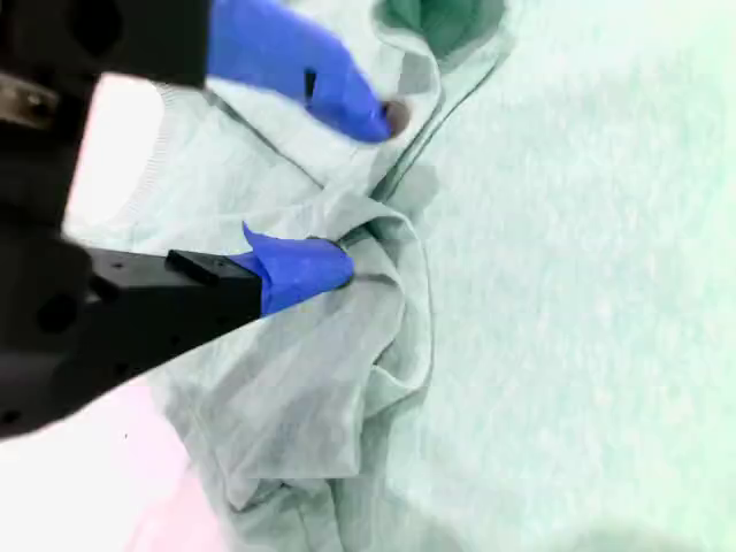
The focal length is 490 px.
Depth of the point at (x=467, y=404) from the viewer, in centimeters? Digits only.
12.7
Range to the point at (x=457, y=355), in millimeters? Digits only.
128
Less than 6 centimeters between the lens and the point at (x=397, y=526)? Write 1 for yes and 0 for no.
0
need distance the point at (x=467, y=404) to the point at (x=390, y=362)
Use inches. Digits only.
0.9
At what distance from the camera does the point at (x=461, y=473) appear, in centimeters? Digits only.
12.5
